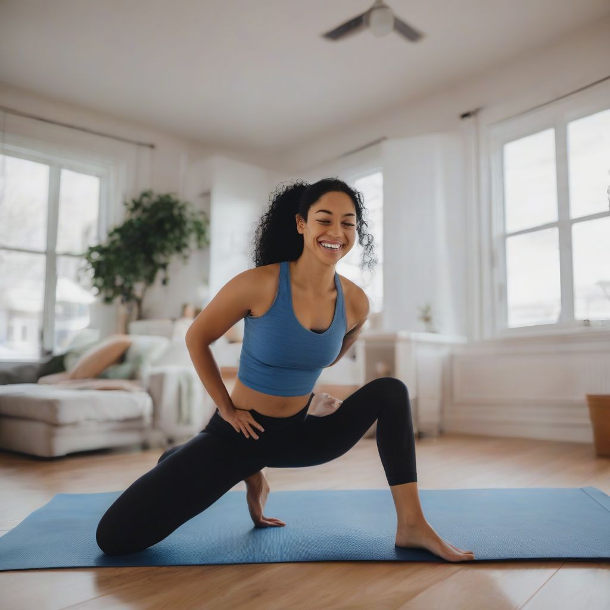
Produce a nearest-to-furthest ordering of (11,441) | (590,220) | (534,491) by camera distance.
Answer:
(534,491) < (11,441) < (590,220)

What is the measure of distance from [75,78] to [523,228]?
377 cm

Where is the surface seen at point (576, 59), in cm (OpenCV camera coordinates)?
(189, -171, 386)

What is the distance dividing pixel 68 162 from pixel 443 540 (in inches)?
189

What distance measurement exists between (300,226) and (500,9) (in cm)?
304

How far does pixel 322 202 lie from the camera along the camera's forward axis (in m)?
1.42

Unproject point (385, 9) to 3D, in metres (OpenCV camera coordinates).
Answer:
(0.43, -1.56, 2.93)

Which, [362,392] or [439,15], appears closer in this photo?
[362,392]

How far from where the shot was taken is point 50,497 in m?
2.05

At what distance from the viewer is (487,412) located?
13.4ft

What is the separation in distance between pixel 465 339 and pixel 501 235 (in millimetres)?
861

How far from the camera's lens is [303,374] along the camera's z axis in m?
1.43

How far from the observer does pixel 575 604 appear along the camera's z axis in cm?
106

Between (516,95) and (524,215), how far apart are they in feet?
3.03

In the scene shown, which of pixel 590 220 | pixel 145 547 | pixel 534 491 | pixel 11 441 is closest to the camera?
pixel 145 547

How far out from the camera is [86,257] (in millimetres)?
4691

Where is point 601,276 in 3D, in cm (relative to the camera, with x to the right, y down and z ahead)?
(197, -19, 367)

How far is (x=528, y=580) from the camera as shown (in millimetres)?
1177

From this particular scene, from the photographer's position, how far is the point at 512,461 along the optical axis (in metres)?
2.84

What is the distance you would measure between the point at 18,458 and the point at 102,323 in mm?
2178

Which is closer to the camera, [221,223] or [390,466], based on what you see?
[390,466]

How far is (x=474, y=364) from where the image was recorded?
4168 mm
